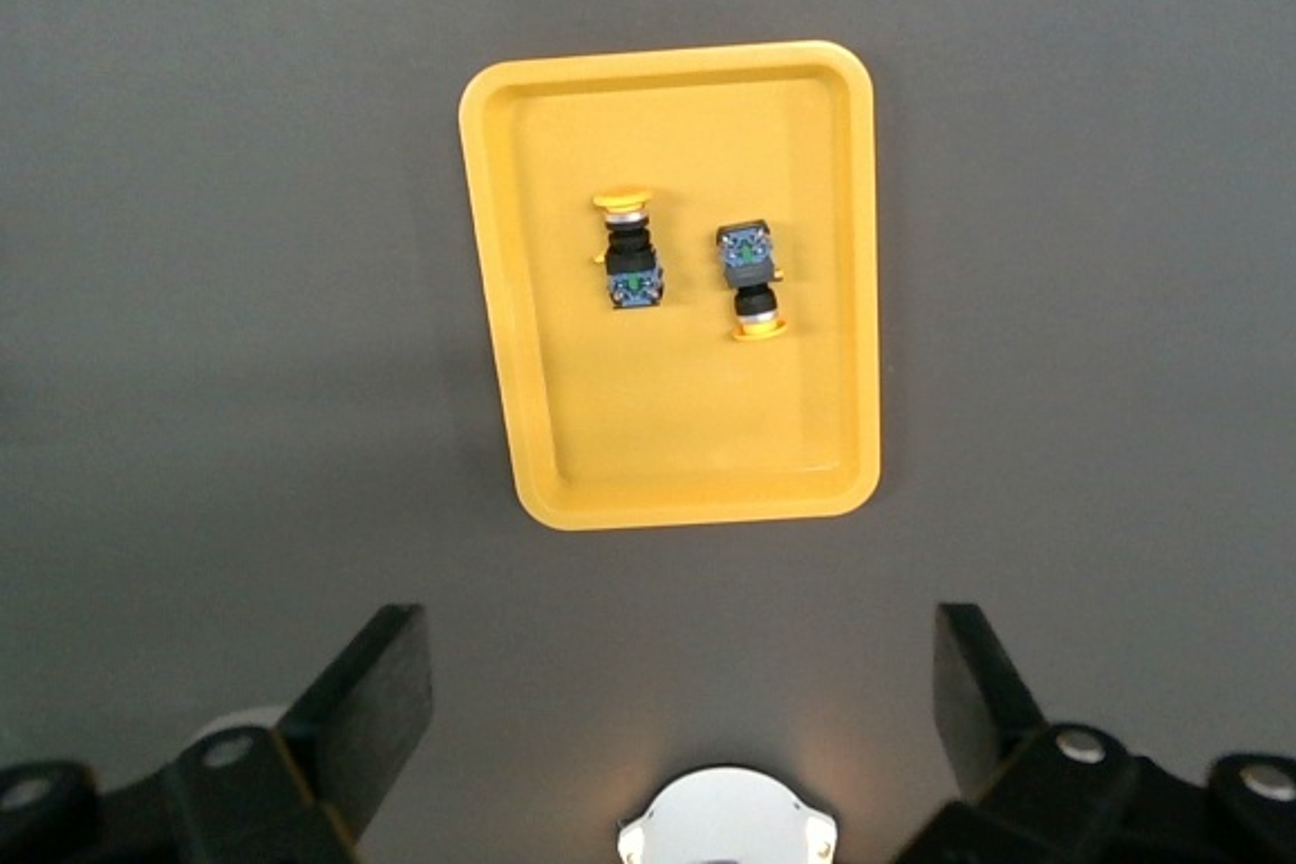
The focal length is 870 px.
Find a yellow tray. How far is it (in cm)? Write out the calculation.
Pixel: (643, 417)
Opposite edges: (662, 53), (692, 522)
Apparent size = sqrt((692 - 662)^2 + (522 - 53)^2) = 470 px
True size ≈ 33.4 cm
Distance = focal length * true size / apparent size = 870 * 33.4 / 470 = 61.8 cm
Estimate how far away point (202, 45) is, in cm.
57.5
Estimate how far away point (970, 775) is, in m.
0.124
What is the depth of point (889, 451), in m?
0.654
